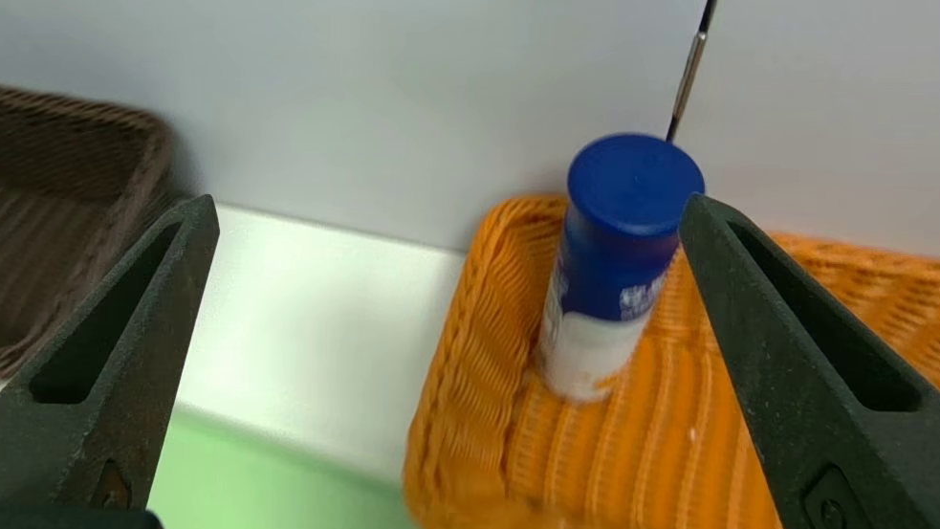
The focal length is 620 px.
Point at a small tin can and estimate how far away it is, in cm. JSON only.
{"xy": [632, 178], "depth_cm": 24.6}
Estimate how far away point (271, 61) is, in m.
0.362
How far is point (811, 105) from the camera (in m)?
0.273
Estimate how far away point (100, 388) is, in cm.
7.3
